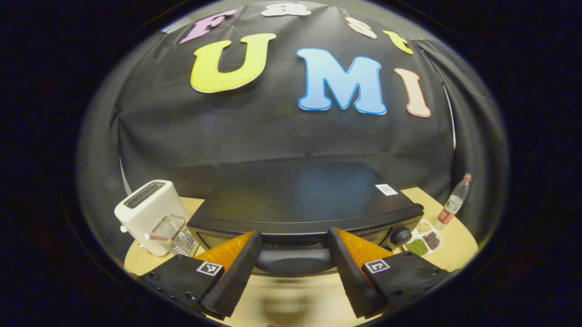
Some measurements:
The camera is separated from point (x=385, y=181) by 9.7 inches.
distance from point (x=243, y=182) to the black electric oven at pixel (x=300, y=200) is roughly 4.8 inches
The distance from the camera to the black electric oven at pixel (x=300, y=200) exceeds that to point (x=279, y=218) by 1.5 inches.
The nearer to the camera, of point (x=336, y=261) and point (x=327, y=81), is point (x=336, y=261).
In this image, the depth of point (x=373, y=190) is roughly 8.5 inches.
